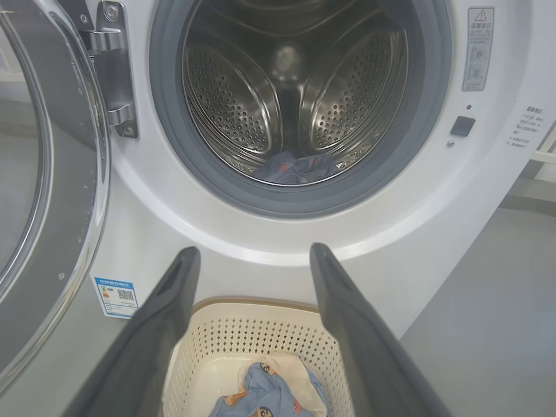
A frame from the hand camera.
What's the camera's distance to the spot at pixel (429, 63)? 30.4 centimetres
How far are the basket @ (240, 339) and the spot at pixel (168, 158) from each other? 35.1 centimetres
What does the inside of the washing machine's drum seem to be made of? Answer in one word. Metal
At what distance from the camera does the basket @ (240, 339) appear? 51.9 centimetres
Not the pixel distance, the real one: how far is the spot at pixel (419, 294) from the spot at pixel (164, 95)? 49.1 centimetres
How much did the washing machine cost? I can't tell from the photo how much the washing machine cost.
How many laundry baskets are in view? There is one laundry basket in view.
